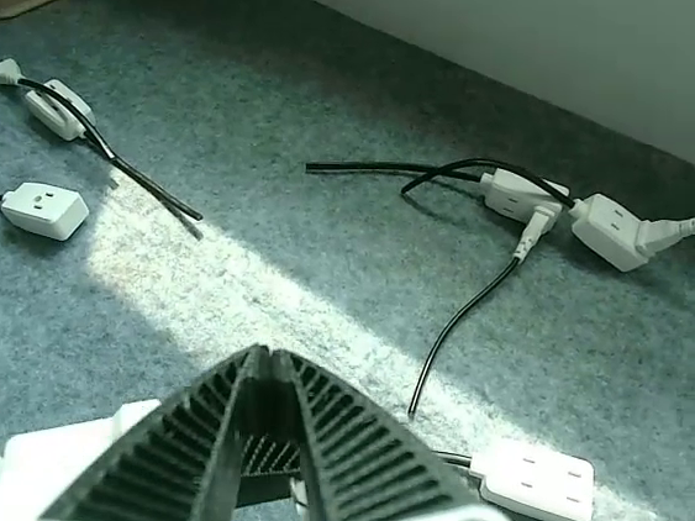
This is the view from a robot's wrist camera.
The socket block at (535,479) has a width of 34 mm.
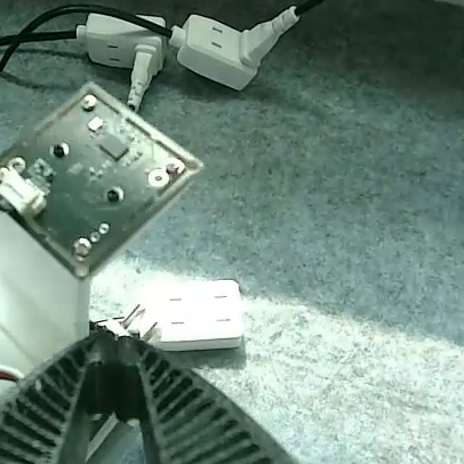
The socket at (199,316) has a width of 33 mm.
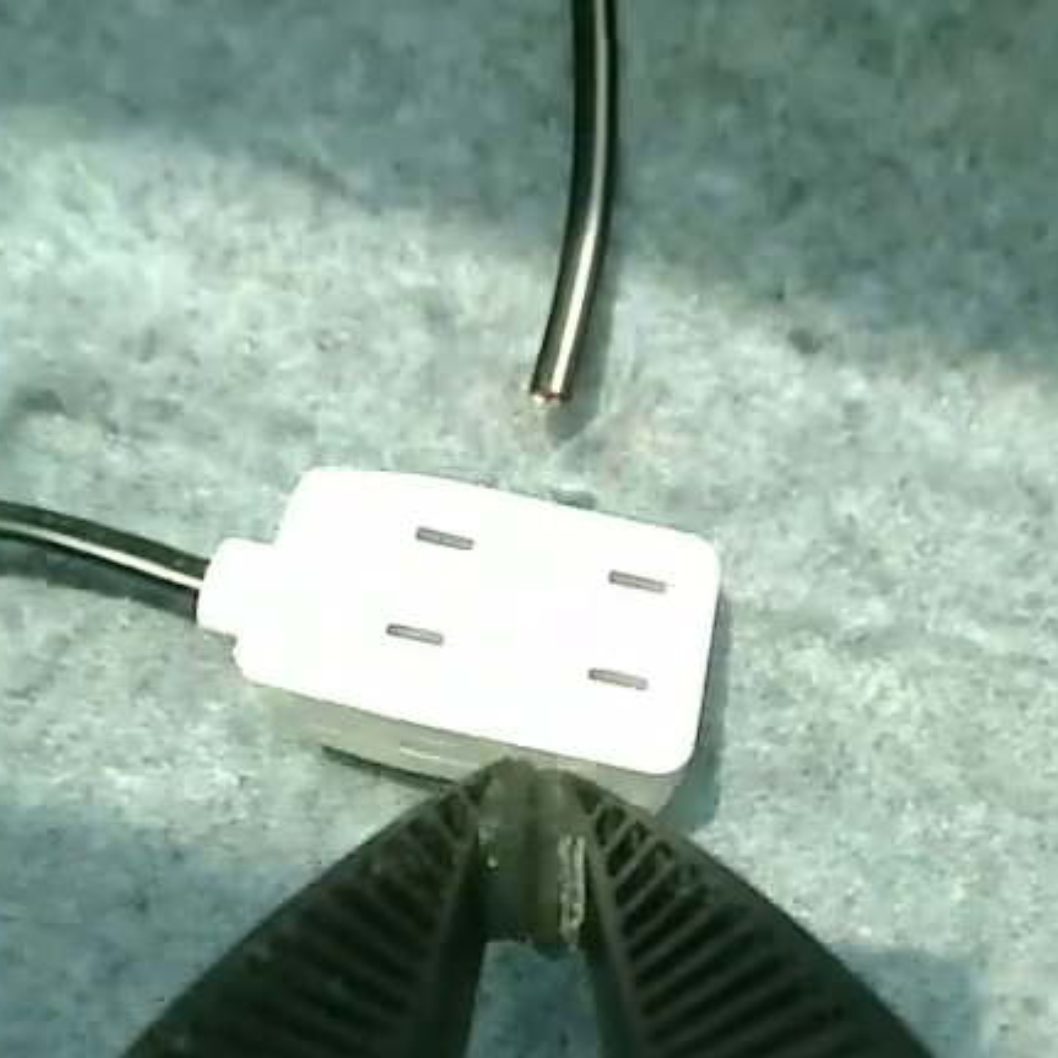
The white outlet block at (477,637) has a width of 37 mm.
